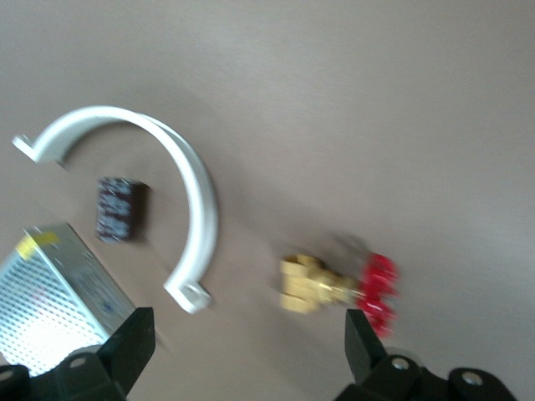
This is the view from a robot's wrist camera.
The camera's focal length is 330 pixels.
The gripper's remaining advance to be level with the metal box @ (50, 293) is 8.4 centimeters.
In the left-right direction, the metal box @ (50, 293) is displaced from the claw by 16.1 centimeters left.
